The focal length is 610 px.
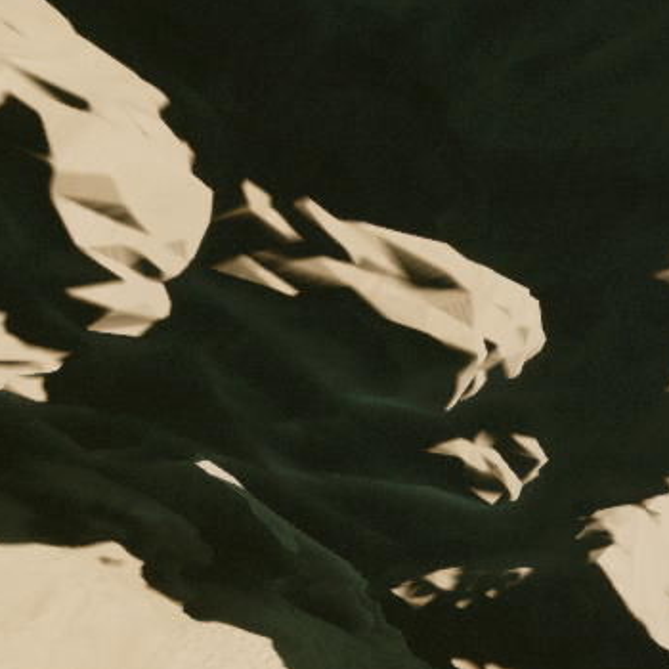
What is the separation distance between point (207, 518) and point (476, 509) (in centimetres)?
870

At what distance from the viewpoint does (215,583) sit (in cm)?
1844

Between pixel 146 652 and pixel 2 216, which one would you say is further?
pixel 146 652

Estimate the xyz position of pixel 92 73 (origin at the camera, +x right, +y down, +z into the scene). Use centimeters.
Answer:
(-405, -442, 1174)

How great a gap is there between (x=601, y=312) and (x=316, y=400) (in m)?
7.49

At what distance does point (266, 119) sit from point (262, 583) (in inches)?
545

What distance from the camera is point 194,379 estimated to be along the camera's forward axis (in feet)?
52.5

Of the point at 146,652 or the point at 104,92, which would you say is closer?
the point at 104,92

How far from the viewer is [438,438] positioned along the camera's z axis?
14881mm

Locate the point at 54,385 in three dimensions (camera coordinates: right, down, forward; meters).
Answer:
(-5.56, 1.12, 13.27)

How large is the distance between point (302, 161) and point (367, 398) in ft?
19.2

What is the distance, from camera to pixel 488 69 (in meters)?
14.7

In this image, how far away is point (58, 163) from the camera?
1017cm

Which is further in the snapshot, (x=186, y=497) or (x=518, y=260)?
(x=186, y=497)

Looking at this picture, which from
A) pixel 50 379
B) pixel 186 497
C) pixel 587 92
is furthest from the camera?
pixel 186 497

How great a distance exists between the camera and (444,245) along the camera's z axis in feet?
43.9

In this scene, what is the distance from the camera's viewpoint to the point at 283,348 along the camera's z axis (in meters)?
14.7

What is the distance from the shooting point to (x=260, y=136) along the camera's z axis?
1473 centimetres

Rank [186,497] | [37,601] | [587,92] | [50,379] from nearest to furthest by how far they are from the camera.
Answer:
[37,601] → [50,379] → [587,92] → [186,497]

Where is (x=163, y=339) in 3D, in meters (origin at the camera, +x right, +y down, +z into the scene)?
(-3.61, 0.19, 14.01)

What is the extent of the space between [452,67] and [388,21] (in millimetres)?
1811

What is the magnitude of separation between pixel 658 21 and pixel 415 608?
1528 centimetres

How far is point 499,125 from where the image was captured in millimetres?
15356
